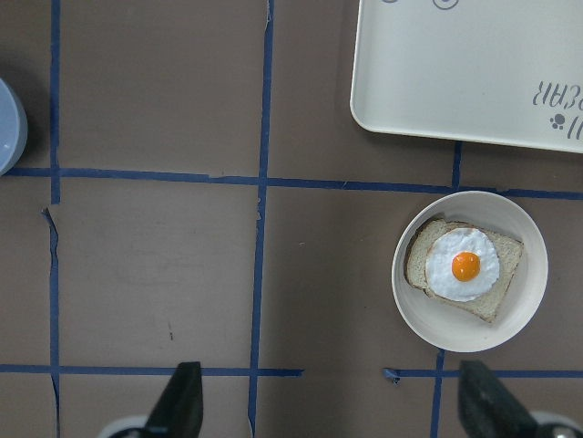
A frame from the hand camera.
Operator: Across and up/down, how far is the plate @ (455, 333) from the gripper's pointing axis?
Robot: right 7.6 in, then down 4.9 in
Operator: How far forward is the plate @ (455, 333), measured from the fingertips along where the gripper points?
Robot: 14.3 in
